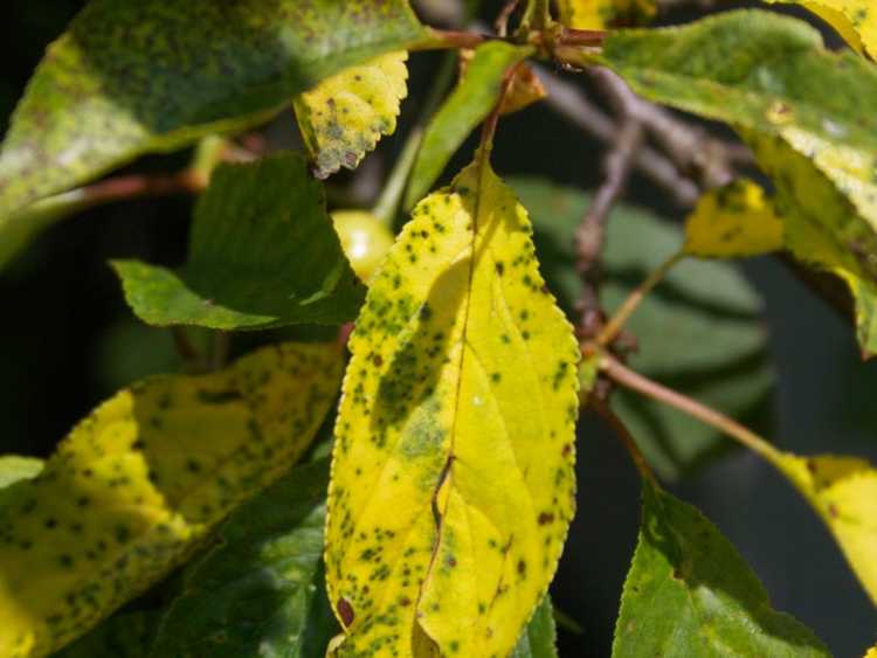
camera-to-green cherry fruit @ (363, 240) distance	10.7 inches
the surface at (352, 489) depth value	7.8 inches
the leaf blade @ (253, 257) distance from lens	9.2 inches
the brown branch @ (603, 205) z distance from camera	11.9 inches
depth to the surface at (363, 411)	7.8 inches
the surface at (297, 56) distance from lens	7.3 inches
